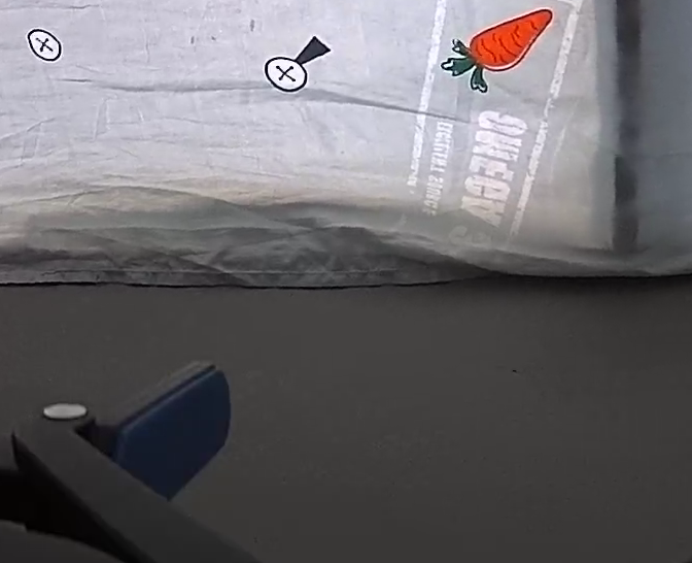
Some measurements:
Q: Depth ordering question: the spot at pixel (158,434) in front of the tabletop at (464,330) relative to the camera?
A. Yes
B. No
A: A.
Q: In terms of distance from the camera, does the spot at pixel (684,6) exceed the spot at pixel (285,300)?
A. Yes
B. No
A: B.
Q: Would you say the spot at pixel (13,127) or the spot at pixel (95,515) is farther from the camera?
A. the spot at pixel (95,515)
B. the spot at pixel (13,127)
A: B.
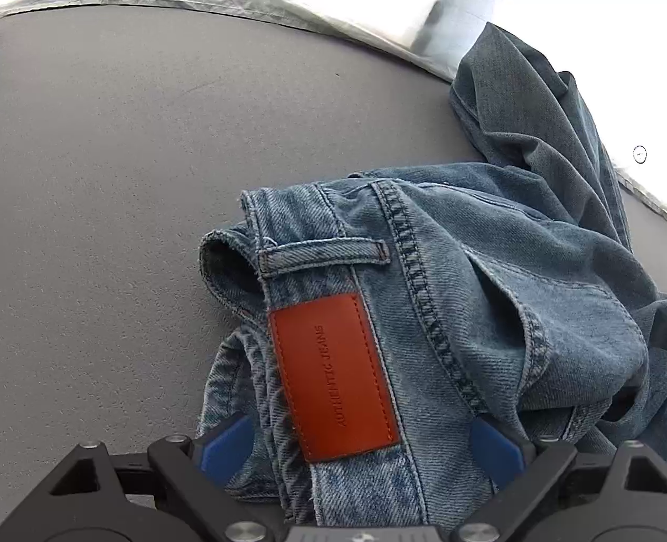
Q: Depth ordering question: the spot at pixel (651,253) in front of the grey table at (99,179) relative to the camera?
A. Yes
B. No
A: B.
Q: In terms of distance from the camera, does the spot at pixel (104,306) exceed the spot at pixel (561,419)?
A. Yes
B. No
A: A.
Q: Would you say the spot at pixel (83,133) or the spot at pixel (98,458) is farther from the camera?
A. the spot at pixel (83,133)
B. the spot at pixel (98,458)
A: A.
